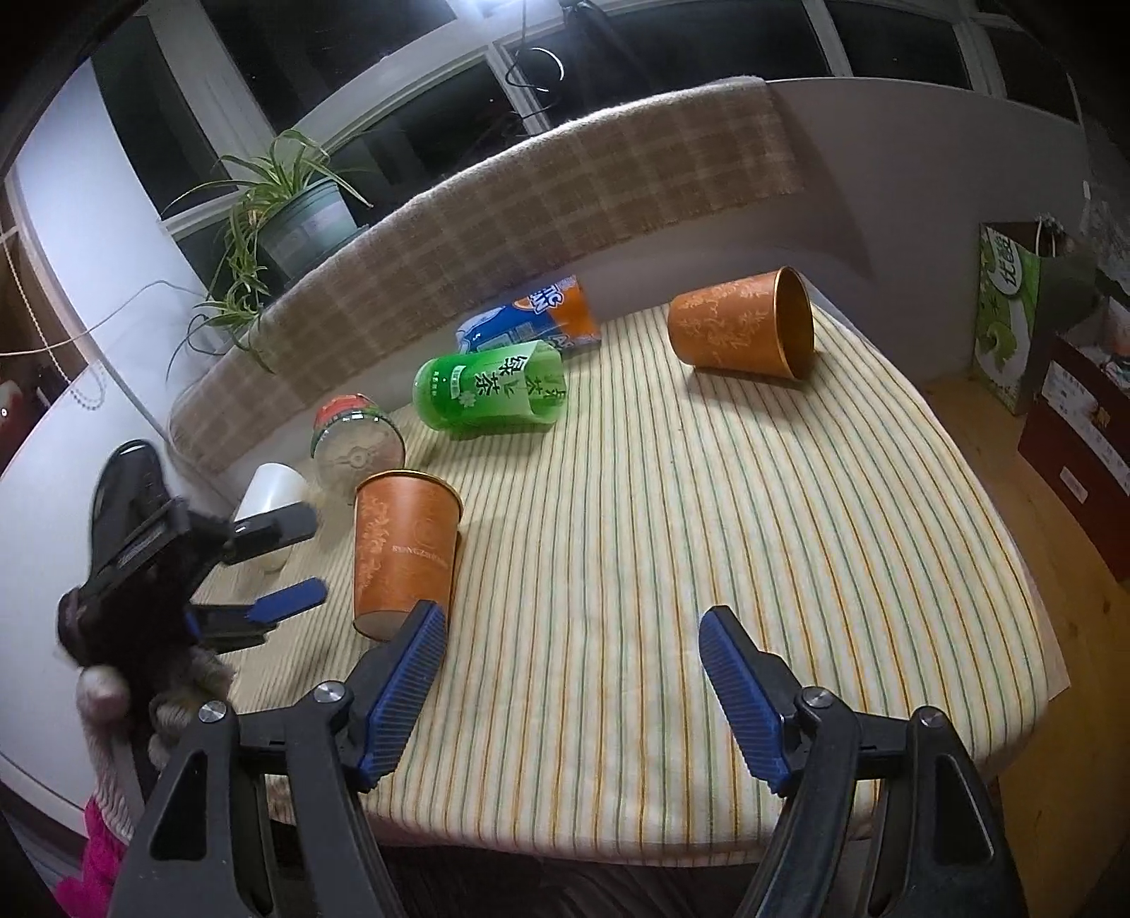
**If the green bottle located at column 503, row 387 is to end up where the white cup is now, must it go right or left in the camera view?
[A] left
[B] right**
[A] left

**If the cloth located at column 821, row 508 were knocked straight sideways toward the farther of the photo's left and right edges, which edge would it head for, left or right?
[A] right
[B] left**
[B] left

**The gripper is over the green bottle located at column 503, row 387 and must go to the white cup. Which way across the image should it move, right or left?
[A] left
[B] right**
[A] left

